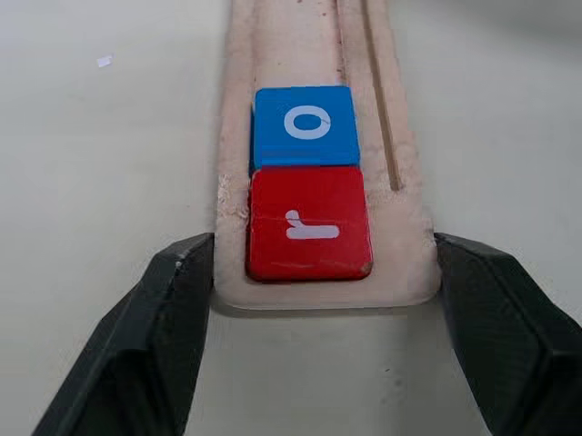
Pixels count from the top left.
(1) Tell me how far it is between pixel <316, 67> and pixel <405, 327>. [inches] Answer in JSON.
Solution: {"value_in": 3.6}
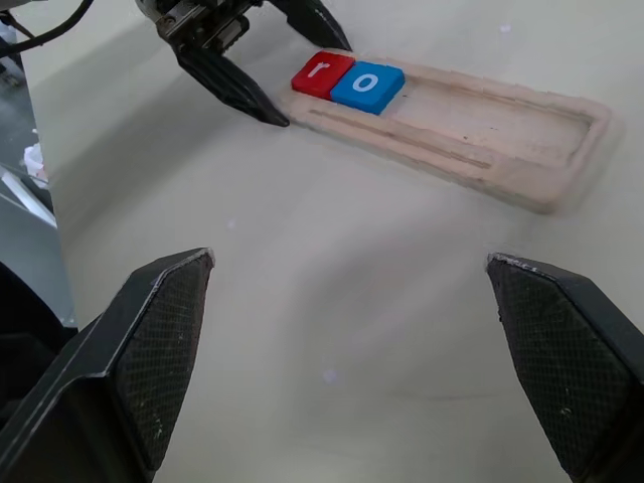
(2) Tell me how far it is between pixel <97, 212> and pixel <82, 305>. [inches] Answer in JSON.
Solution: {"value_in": 2.5}
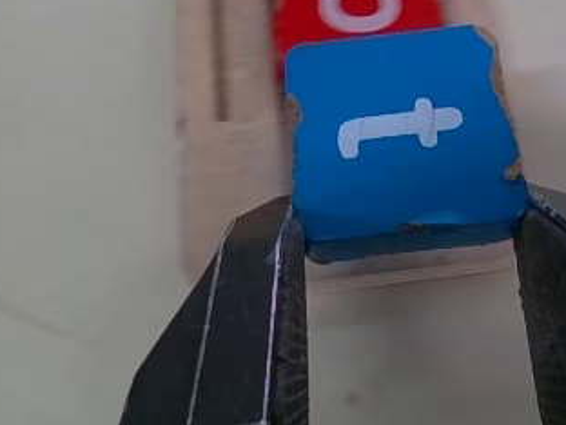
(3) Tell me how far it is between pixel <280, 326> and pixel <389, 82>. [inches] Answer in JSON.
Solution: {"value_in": 1.8}
